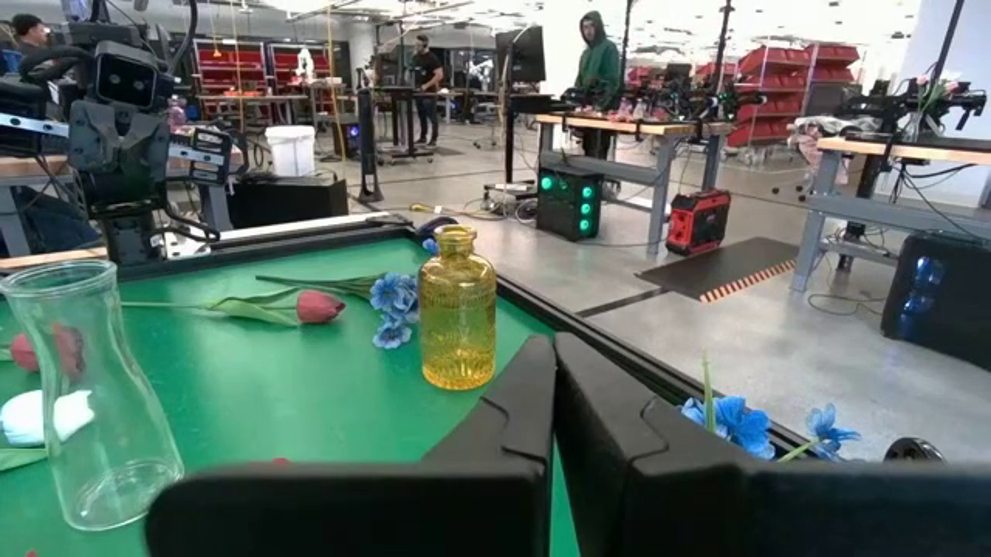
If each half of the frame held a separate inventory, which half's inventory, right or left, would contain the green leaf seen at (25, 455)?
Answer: left
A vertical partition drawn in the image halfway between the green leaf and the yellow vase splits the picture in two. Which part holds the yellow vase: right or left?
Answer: right
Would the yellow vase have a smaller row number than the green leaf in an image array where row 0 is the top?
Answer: yes
